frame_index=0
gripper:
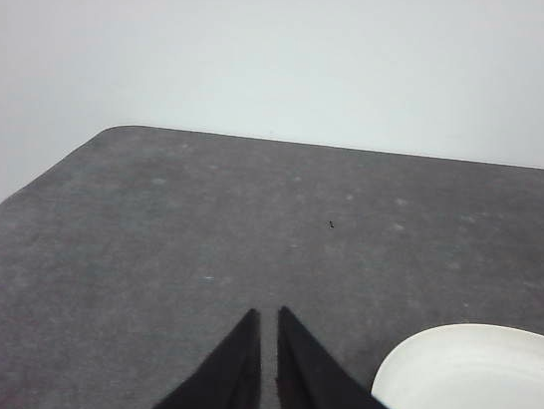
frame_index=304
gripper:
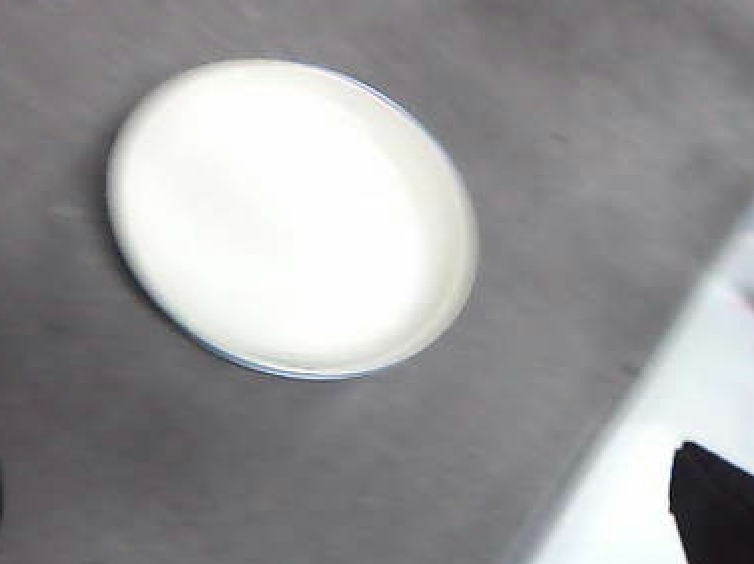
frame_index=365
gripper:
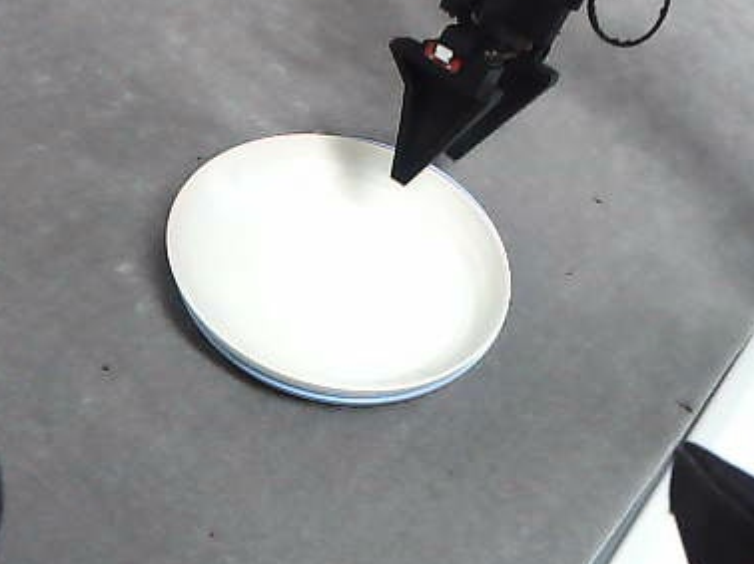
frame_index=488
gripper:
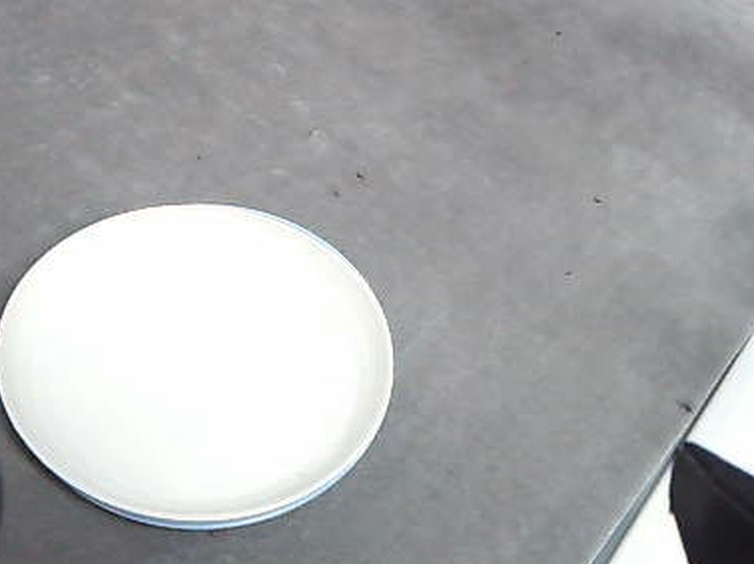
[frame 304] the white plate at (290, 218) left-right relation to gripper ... left
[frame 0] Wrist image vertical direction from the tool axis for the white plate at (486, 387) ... down
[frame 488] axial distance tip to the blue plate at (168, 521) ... 25.6 cm
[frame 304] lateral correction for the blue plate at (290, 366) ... left: 2.8 cm
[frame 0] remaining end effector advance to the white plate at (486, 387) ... 14.2 cm
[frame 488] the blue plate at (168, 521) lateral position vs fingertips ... left: 8.3 cm
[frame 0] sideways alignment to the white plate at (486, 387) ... right: 14.6 cm
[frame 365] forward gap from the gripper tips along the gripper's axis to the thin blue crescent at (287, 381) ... 32.6 cm
